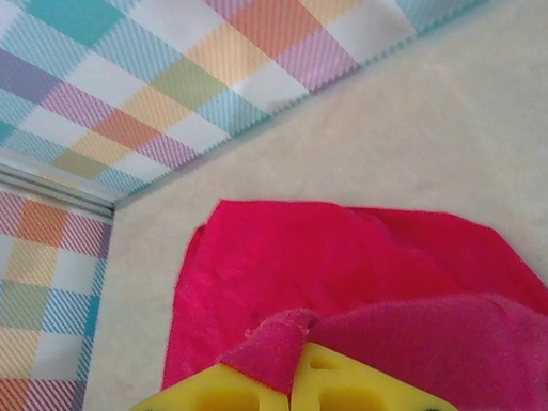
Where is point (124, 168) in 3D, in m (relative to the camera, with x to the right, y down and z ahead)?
(-0.301, -0.075, 0.852)

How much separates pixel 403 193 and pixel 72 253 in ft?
2.462

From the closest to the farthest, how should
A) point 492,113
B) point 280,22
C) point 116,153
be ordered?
point 492,113 → point 280,22 → point 116,153

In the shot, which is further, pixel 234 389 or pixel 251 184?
pixel 251 184

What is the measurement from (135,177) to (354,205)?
548 millimetres

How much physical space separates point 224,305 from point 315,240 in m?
0.178

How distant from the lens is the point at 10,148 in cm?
78.8

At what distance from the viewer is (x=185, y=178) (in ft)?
2.580

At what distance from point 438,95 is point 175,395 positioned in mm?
483

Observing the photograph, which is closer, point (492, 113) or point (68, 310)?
point (492, 113)

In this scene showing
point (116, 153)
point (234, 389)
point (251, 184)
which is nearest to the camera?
point (234, 389)

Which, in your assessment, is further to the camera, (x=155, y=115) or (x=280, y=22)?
(x=155, y=115)

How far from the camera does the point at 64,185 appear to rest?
91.6cm

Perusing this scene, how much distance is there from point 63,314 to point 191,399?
0.925 m

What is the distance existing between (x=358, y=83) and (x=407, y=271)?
286 mm

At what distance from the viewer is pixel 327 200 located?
0.538m

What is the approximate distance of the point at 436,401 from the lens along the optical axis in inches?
2.54

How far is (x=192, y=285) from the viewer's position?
0.631 m

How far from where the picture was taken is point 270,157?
2.103 feet

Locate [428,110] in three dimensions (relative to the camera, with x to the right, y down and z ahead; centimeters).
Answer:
(17.8, -10.9, 47.9)

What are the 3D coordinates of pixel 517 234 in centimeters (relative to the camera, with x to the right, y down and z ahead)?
(22.1, 2.6, 37.3)

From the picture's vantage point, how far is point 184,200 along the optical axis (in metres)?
0.764

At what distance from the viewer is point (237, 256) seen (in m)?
0.597
